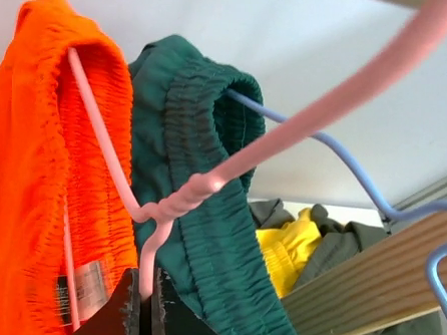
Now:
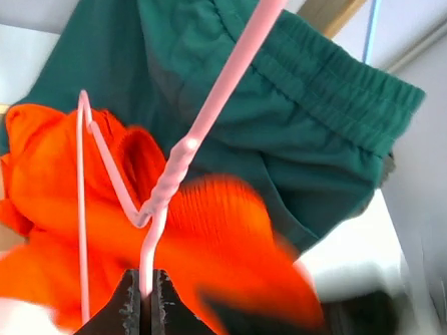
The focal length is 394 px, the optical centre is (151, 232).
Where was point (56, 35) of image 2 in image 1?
hidden
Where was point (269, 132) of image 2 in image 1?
out of view
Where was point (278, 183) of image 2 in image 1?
out of view
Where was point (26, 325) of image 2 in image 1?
out of view
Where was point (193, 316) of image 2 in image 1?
on the gripper
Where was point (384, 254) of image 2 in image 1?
out of view
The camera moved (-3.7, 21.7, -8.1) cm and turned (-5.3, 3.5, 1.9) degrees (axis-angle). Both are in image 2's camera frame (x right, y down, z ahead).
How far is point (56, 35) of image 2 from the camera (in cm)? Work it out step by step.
In image 1: hidden, so can't triangulate
Depth by eye ≈ 70.9 cm
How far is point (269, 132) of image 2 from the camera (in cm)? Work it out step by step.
In image 1: out of view, so can't triangulate
Depth by eye ≈ 30.6 cm
